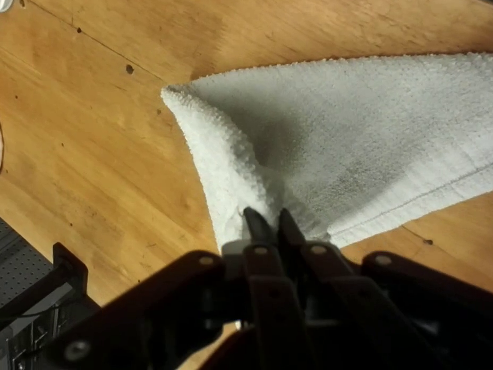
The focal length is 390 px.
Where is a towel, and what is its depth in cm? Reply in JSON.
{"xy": [387, 120], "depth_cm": 24.8}
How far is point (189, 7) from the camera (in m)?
0.30
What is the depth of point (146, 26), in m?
0.34
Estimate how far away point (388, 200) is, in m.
0.27
